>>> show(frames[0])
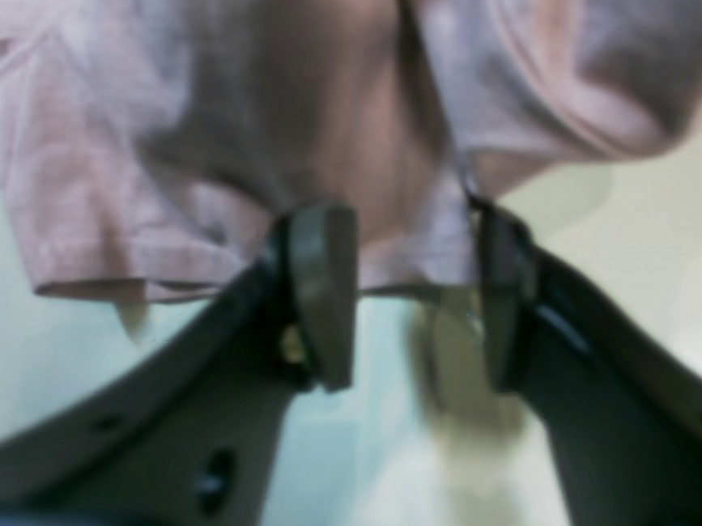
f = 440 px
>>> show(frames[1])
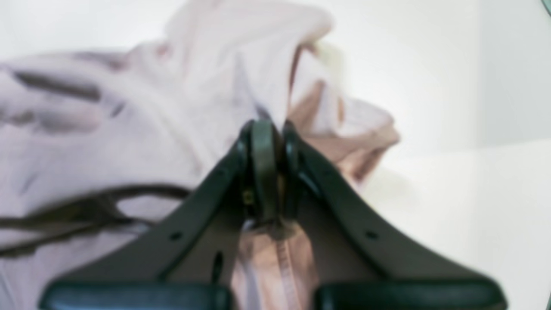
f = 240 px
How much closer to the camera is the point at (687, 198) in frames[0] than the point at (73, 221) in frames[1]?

2.6 centimetres

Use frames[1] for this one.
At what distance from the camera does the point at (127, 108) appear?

14.3 centimetres

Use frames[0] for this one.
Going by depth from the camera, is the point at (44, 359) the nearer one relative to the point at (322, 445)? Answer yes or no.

No

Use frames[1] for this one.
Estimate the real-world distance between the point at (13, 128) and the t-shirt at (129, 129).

7.3 centimetres

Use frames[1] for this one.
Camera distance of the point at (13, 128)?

14.2 centimetres

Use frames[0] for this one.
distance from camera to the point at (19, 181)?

15.2 centimetres

